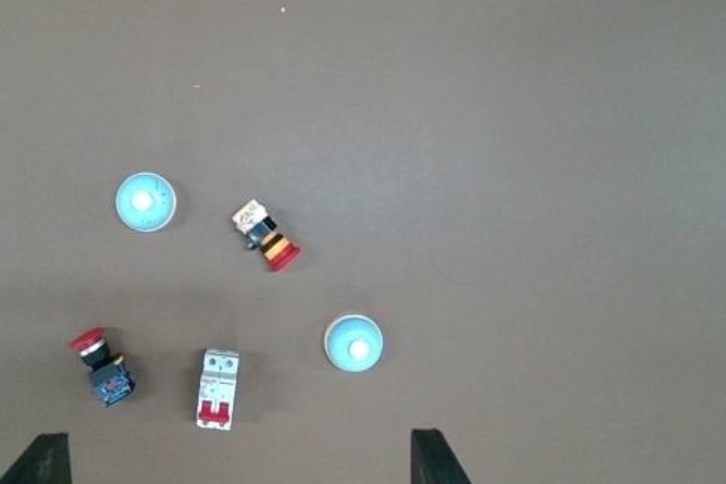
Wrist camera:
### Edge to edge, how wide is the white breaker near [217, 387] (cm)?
4 cm.

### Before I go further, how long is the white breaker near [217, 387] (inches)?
3 in.

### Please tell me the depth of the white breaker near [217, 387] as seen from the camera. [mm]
585 mm.

